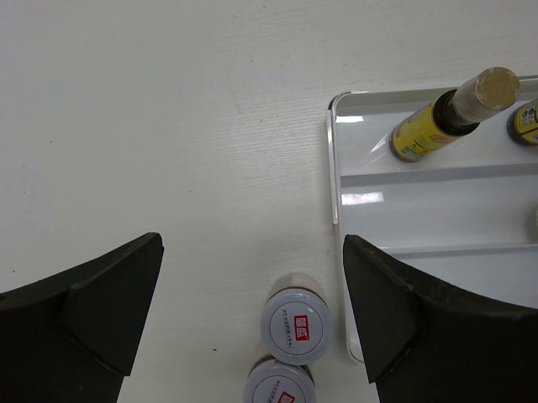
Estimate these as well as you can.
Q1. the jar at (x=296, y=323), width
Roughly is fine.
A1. 6 centimetres

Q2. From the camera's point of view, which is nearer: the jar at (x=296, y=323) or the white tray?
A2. The jar

